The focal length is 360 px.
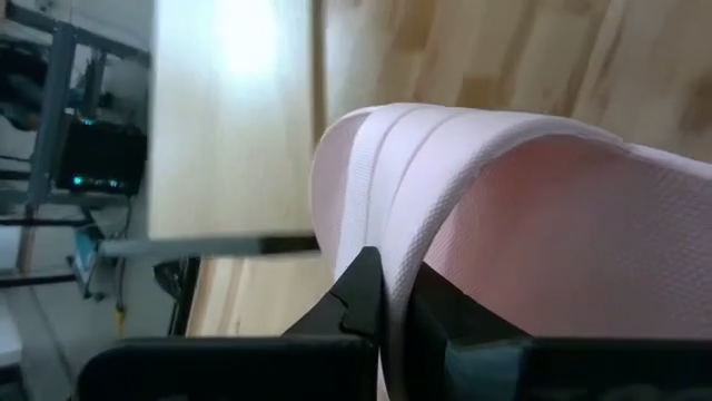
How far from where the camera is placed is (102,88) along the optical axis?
9.601ft

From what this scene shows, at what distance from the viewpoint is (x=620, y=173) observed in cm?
10.3

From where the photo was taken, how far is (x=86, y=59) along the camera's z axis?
268.4 centimetres

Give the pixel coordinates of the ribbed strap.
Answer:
(401, 167)

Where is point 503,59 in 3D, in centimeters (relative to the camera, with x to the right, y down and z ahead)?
(11.1, -11.0, 27.5)

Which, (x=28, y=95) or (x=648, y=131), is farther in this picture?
(x=28, y=95)

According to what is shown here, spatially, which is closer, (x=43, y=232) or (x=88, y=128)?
(x=88, y=128)

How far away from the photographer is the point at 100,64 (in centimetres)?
274.1

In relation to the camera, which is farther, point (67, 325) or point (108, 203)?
point (67, 325)

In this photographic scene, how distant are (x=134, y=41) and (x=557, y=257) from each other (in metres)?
3.301

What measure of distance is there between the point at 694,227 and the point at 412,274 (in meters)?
0.083

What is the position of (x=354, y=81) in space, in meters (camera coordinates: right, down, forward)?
(-0.004, -0.123, 0.365)

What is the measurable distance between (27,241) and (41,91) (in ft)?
4.406

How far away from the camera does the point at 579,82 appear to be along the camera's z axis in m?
0.243

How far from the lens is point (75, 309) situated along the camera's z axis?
10.512ft

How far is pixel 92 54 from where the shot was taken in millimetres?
2685

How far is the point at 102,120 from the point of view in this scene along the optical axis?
2564 mm

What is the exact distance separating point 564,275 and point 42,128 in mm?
3237
